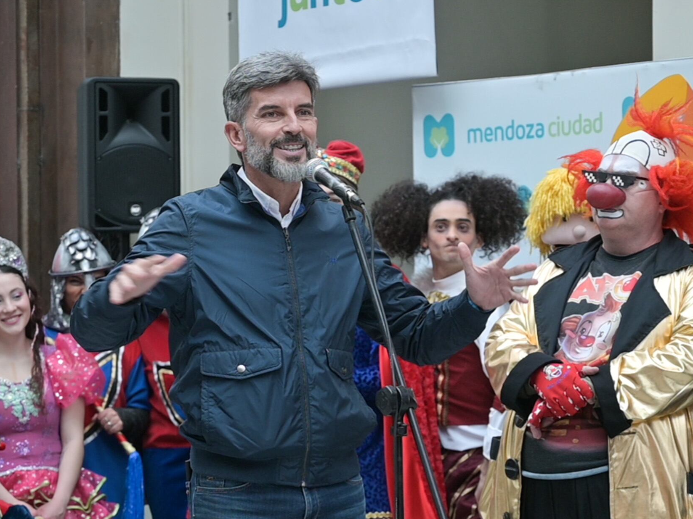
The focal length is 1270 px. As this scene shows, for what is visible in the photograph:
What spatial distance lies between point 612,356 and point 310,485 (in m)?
1.13

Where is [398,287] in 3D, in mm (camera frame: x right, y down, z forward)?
(126, 67, 3066)

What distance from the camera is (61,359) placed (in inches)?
194

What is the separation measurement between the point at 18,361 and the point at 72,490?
536mm

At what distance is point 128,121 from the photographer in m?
5.74

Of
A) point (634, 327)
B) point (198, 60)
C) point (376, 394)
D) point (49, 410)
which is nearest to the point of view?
point (376, 394)

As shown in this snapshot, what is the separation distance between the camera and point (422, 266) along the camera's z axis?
4.94 metres

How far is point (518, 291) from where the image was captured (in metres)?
2.88

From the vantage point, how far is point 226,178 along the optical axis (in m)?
3.03

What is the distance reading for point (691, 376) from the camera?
3.43 metres

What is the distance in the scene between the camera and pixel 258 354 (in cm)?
279

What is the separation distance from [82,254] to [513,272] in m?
3.19

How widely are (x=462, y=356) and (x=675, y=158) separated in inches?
44.8

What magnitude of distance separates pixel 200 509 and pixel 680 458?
1.39 metres

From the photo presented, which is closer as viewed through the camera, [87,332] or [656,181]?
[87,332]

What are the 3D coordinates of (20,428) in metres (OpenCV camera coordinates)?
(-1.21, 0.63, 4.81)

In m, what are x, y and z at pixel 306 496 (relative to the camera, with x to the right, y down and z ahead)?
(-0.09, 0.53, 2.82)

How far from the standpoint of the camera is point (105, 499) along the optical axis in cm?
497

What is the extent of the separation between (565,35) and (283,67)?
216 inches

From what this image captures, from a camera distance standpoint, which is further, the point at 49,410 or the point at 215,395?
the point at 49,410

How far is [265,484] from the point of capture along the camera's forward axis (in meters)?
2.81

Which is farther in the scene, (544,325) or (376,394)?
(544,325)

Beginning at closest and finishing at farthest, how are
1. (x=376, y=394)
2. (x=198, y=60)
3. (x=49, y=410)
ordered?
(x=376, y=394)
(x=49, y=410)
(x=198, y=60)
